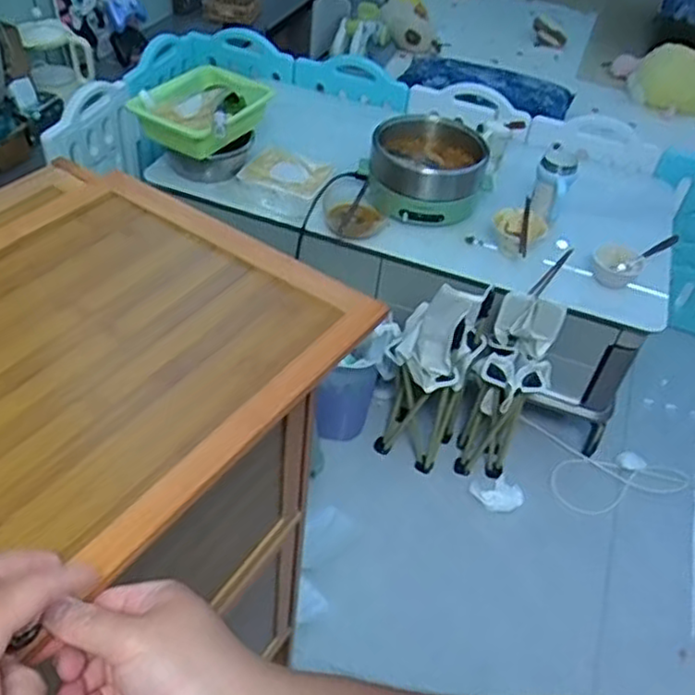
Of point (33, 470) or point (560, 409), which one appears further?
point (560, 409)

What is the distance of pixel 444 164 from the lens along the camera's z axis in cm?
167.1

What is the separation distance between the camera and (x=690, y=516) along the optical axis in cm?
165.2

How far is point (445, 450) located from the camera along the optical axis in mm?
1744

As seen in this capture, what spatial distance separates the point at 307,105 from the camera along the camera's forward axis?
2052 millimetres

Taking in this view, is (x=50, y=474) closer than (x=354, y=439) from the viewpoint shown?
Yes

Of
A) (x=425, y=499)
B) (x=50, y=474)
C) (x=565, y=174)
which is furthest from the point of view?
(x=425, y=499)

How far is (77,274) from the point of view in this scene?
0.541 metres

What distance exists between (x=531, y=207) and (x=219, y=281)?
1.201 metres

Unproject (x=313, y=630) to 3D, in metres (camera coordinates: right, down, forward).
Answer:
(-0.070, 0.584, 1.417)

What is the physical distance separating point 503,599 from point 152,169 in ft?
4.201

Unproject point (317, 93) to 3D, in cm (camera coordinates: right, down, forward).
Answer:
(-8.8, -74.5, 201.9)

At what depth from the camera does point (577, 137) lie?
1900mm

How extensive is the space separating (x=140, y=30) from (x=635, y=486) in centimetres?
191.6

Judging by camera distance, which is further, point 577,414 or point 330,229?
point 577,414

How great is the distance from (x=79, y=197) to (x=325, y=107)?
5.131 feet

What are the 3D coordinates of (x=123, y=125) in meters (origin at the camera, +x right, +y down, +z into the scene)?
(-0.588, -0.583, 1.804)

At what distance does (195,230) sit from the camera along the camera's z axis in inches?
23.07

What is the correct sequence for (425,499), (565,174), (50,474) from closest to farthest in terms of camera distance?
(50,474) → (565,174) → (425,499)

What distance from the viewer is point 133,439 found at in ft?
1.435

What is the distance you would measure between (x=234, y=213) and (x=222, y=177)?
0.088m

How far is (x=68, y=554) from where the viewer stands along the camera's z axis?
0.379 meters

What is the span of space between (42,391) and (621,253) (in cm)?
131.4
